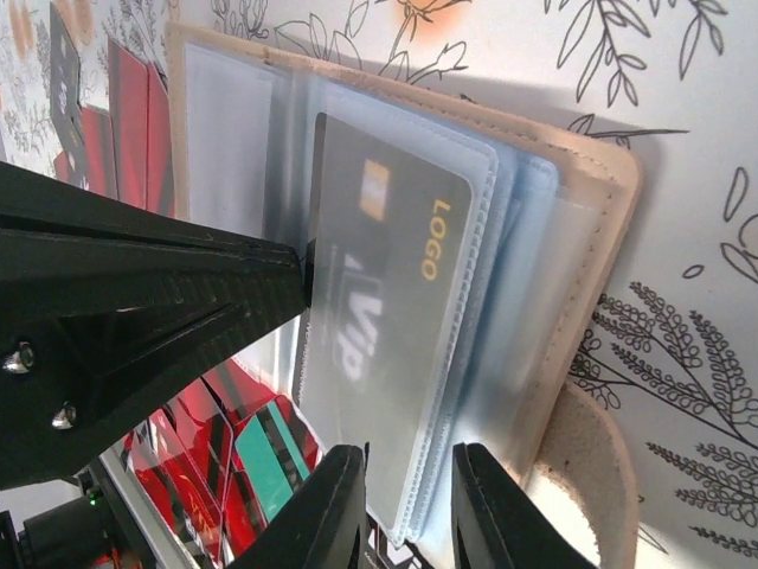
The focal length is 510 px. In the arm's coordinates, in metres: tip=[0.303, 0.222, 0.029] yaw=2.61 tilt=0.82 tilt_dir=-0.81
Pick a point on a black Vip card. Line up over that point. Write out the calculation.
Black Vip card: at (393, 200)
Spot straight below the gripper: (455, 447)
Gap right in the image ≈ -0.014 m
Gap up in the image ≈ 0.048 m
Image right, in the arm's axes = (cos(yaw), sin(yaw)) = (cos(2.61), sin(2.61)) = (-0.862, 0.507)
Image up, in the arm's axes = (-sin(yaw), cos(yaw)) = (-0.507, -0.862)
Move = gap right × image right + gap up × image up = -0.014 × (-0.862, 0.507) + 0.048 × (-0.507, -0.862) = (-0.012, -0.048) m
New position = tip + move = (0.303, 0.222) + (-0.012, -0.048) = (0.291, 0.174) m
Length of the move = √((-0.012)² + (-0.048)²) = 0.049 m
Lined up to begin with (within 0.02 m)? 0.049 ≥ 0.02, so no
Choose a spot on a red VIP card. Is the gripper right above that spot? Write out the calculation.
Red VIP card: at (128, 71)
Spot straight below the gripper: (455, 447)
Gap right in the image ≈ -0.194 m
Gap up in the image ≈ 0.098 m
Image right, in the arm's axes = (cos(yaw), sin(yaw)) = (cos(2.61), sin(2.61)) = (-0.862, 0.507)
Image up, in the arm's axes = (-sin(yaw), cos(yaw)) = (-0.507, -0.862)
Move = gap right × image right + gap up × image up = -0.194 × (-0.862, 0.507) + 0.098 × (-0.507, -0.862) = (0.118, -0.183) m
New position = tip + move = (0.303, 0.222) + (0.118, -0.183) = (0.421, 0.039) m
Length of the move = √(0.118² + (-0.183)²) = 0.218 m
Lined up (within 0.02 m)? 0.218 ≥ 0.02, so no
